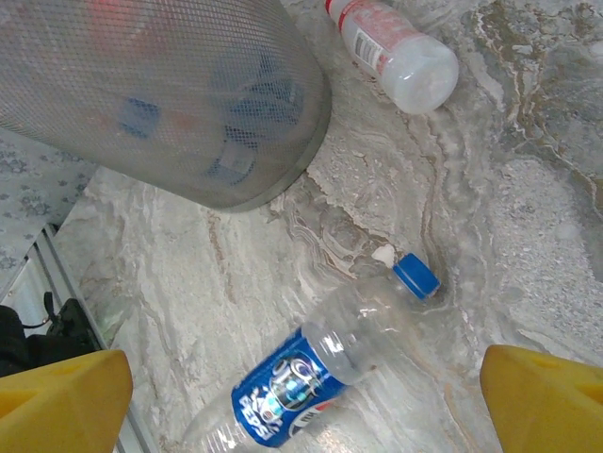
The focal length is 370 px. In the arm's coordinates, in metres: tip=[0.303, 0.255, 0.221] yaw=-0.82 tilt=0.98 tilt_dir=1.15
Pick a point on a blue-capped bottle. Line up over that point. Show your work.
Blue-capped bottle: pixel (354, 329)
Spot straight below the gripper: (454, 381)
Gap right in the image: about -0.062 m
Gap up in the image: about 0.037 m
Image right, in the arm's axes = (cos(yaw), sin(yaw)) = (cos(-0.82), sin(-0.82)) = (0.682, -0.731)
Image up, in the arm's axes = (-sin(yaw), cos(yaw)) = (0.731, 0.682)
Move = gap right * image right + gap up * image up = -0.062 * (0.682, -0.731) + 0.037 * (0.731, 0.682) = (-0.015, 0.071) m
New position = tip + move = (0.303, 0.255) + (-0.015, 0.071) = (0.288, 0.326) m
Distance to move = sqrt((-0.015)^2 + 0.071^2) = 0.073 m
Lined up before moving (within 0.02 m)? 0.073 >= 0.02, so no
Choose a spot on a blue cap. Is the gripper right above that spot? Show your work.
Blue cap: pixel (411, 269)
Spot straight below the gripper: (454, 381)
Gap right in the image: about -0.009 m
Gap up in the image: about 0.070 m
Image right, in the arm's axes = (cos(yaw), sin(yaw)) = (cos(-0.82), sin(-0.82)) = (0.682, -0.731)
Image up, in the arm's axes = (-sin(yaw), cos(yaw)) = (0.731, 0.682)
Move = gap right * image right + gap up * image up = -0.009 * (0.682, -0.731) + 0.070 * (0.731, 0.682) = (0.045, 0.054) m
New position = tip + move = (0.303, 0.255) + (0.045, 0.054) = (0.348, 0.309) m
Distance to move = sqrt(0.045^2 + 0.054^2) = 0.070 m
Lined up (within 0.02 m)? 0.070 >= 0.02, so no
